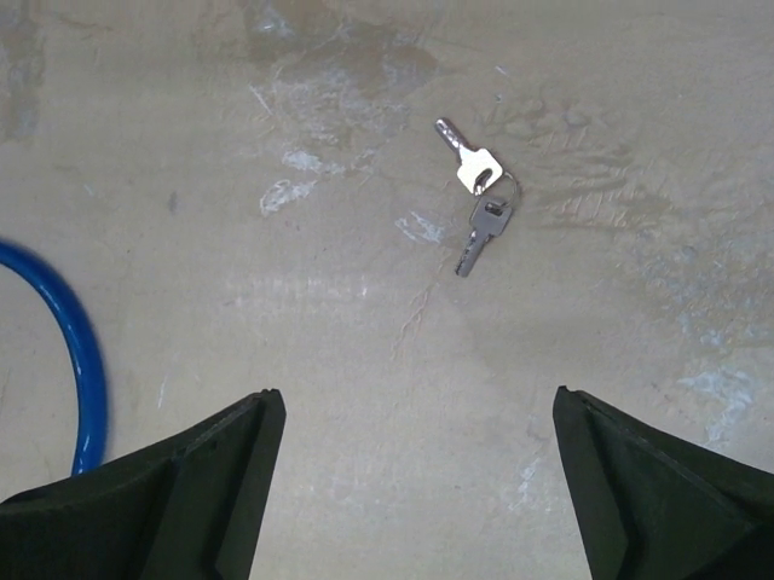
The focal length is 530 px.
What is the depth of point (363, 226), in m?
0.266
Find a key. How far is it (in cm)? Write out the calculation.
Position in the image: (481, 169)
Edge pixels: (436, 128), (492, 184)
Span in the image = √((492 − 436)² + (184 − 128)²) = 79 px
Physical span ≈ 3.9 cm
Distance from the camera = focal length × physical span / span in the image = 530 × 3.9 / 79 = 26.2 cm
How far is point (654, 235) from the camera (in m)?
0.241
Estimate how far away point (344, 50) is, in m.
0.262
